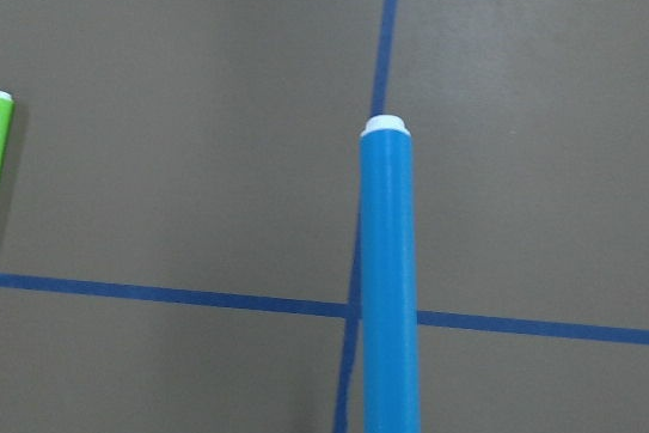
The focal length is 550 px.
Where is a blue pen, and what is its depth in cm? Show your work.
Position in the image: (390, 355)
Edge pixels: (364, 307), (415, 306)
Size in the image = √((415 − 364)² + (307 − 306)²) = 51 px
Real size ≈ 1.6 cm
Depth = focal length × real size ÷ size in the image = 550 × 1.6 ÷ 51 = 17.3 cm
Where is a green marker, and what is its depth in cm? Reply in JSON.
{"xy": [0, 103], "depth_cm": 41.3}
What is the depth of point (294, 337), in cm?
39.3
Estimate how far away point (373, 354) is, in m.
0.165
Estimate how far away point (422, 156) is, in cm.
40.6
